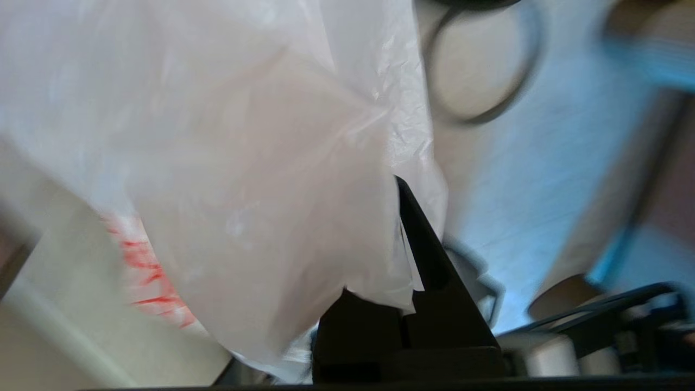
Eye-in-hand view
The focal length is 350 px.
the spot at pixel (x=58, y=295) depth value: 637 mm
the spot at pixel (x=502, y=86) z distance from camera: 723 mm
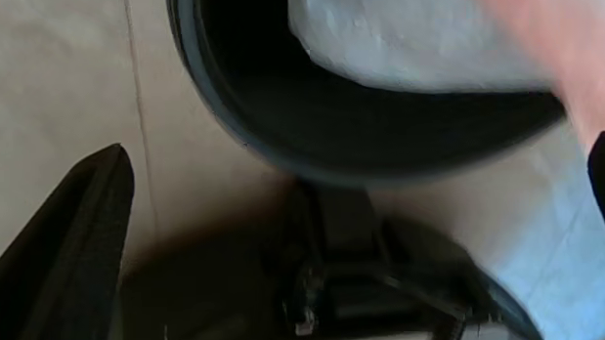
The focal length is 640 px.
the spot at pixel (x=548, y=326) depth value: 1157 mm
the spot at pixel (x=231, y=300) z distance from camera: 598 mm
